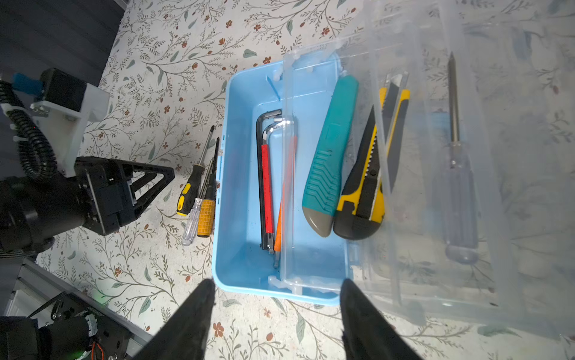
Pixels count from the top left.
Question: Lateral shift needed to align the end effector with the light-blue tool kit box at pixel x=243, y=199?
Answer: The off-center distance of the light-blue tool kit box at pixel x=243, y=199 from the gripper centerline is 48 mm to the left.

Question: Lateral shift needed to align the end effector with the yellow-black utility knife at pixel x=367, y=181?
Answer: The off-center distance of the yellow-black utility knife at pixel x=367, y=181 from the gripper centerline is 82 mm to the right.

Question: Depth reading at the yellow-black utility knife at pixel x=367, y=181?
Answer: In camera coordinates, the yellow-black utility knife at pixel x=367, y=181 has a depth of 179 mm.

Question: What is the projected distance from the fingertips to the light-blue tool kit box at pixel x=243, y=199 along the approach direction?
Answer: The fingertips would draw level with the light-blue tool kit box at pixel x=243, y=199 after a forward move of 192 mm.

